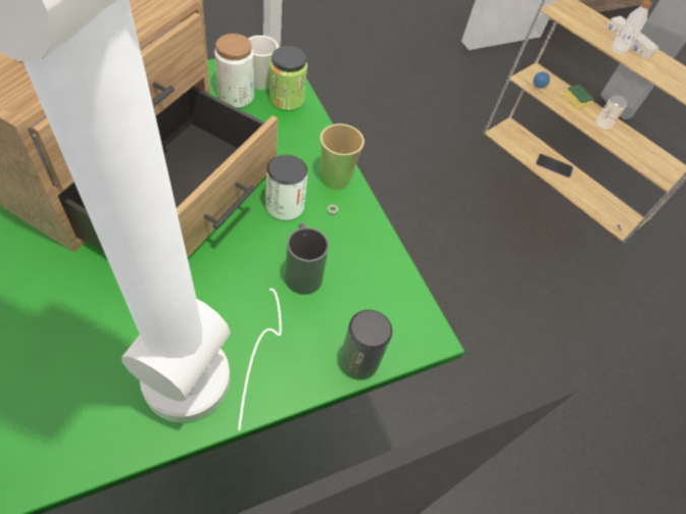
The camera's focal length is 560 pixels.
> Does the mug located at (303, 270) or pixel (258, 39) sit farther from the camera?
pixel (258, 39)
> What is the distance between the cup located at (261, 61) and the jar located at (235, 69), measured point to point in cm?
8.3
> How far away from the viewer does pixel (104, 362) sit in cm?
87.1
